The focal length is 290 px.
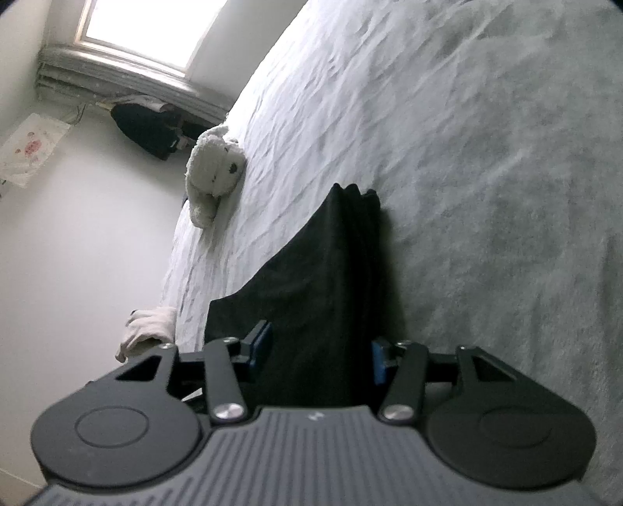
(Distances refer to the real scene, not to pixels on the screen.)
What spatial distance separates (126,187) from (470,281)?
2.483 meters

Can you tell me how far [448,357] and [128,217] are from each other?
7.599 ft

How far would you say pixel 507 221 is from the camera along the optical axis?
10.6cm

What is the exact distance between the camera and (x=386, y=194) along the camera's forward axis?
7.17 inches

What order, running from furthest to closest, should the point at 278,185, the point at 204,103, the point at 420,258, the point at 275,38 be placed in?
1. the point at 204,103
2. the point at 275,38
3. the point at 278,185
4. the point at 420,258

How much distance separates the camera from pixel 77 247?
59.34 inches

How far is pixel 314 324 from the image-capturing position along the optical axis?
0.519 ft

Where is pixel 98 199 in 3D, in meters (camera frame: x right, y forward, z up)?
(-1.652, 1.741, 0.460)

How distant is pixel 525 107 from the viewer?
10.5cm

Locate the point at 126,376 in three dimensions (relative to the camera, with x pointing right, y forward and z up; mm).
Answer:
(-52, 63, -32)

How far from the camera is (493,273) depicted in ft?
0.351

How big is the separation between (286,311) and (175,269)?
962mm

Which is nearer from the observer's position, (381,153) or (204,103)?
(381,153)

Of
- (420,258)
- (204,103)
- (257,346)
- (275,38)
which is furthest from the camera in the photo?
(204,103)

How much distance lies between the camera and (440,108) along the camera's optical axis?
0.160m

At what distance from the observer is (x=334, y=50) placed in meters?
0.369

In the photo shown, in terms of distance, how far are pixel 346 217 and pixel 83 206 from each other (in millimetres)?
2306

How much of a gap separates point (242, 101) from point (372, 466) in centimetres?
126.2

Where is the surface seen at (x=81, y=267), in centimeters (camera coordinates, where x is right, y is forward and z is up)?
(-155.0, 148.3, -5.9)

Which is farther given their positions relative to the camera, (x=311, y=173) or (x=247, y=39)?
(x=247, y=39)

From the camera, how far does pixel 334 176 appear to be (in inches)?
9.84

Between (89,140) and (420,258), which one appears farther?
(89,140)
